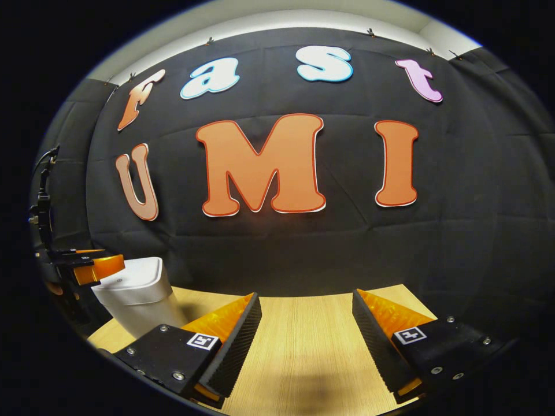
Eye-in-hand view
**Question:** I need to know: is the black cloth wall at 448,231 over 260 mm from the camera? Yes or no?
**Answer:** yes

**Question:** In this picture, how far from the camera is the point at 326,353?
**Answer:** 353 mm

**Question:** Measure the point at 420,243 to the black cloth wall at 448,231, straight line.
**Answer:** 166 mm

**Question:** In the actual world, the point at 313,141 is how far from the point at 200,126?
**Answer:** 361 mm

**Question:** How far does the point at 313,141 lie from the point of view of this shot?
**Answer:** 512 mm

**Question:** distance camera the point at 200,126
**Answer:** 520 mm

